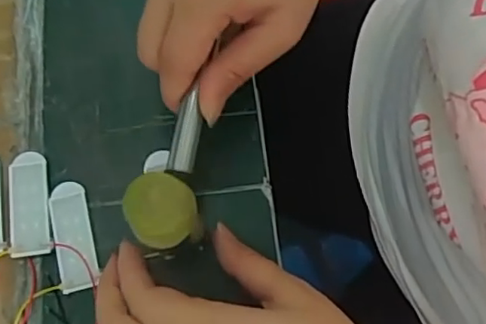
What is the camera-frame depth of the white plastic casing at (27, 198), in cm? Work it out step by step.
Edge pixels: (29, 151), (31, 256)
Real size parallel to the image plane ≈ 5.7 cm
Size in the image = √((31 - 29)² + (256 - 151)²) = 105 px
Focal length ≈ 590 px
Distance = focal length × real size / size in the image = 590 × 5.7 / 105 = 32.0 cm
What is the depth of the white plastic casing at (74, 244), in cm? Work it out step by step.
Edge pixels: (65, 182), (82, 290)
Real size parallel to the image plane ≈ 5.8 cm
Size in the image = √((82 - 65)² + (290 - 182)²) = 109 px
Distance = focal length × real size / size in the image = 590 × 5.8 / 109 = 31.4 cm
